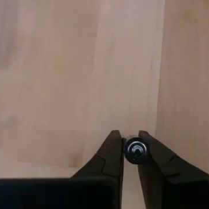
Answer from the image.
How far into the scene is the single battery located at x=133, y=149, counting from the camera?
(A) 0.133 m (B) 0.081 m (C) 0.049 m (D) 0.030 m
(B)
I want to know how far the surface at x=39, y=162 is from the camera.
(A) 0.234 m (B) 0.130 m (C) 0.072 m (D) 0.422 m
(B)
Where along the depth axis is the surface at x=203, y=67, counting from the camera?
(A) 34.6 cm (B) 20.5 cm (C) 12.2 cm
(C)
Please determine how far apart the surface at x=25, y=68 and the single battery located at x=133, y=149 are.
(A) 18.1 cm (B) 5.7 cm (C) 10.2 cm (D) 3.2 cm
(C)
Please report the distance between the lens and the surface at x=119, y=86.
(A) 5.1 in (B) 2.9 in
(A)
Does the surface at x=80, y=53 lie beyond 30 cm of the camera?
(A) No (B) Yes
(A)
